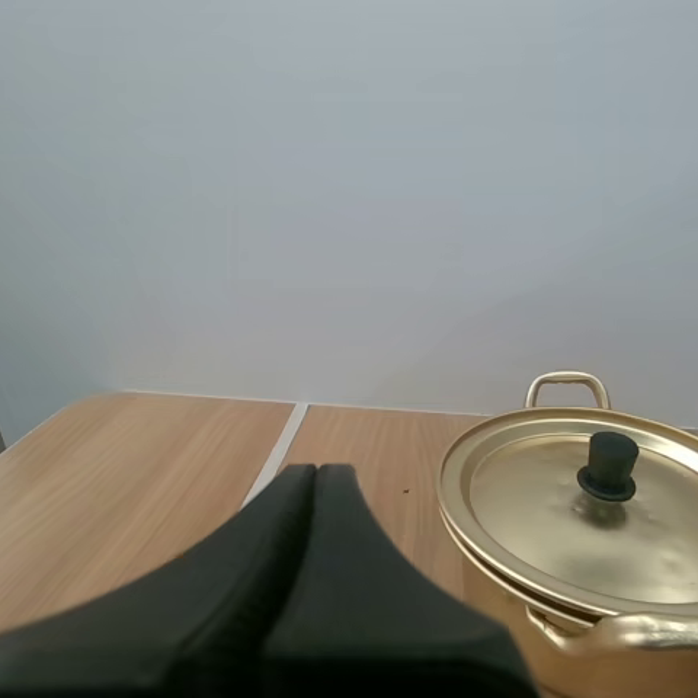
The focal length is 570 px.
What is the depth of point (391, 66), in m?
0.401
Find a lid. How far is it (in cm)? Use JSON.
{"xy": [655, 522], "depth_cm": 25.8}
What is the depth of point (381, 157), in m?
0.428
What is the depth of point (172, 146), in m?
0.444
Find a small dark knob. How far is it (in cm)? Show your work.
Pixel: (604, 479)
Opposite edges: (606, 500), (609, 432)
Apparent size = √((609 − 606)² + (500 − 432)²) = 68 px
Actual size ≈ 3.3 cm
Distance = focal length × actual size ÷ apparent size = 570 × 3.3 ÷ 68 = 27.7 cm
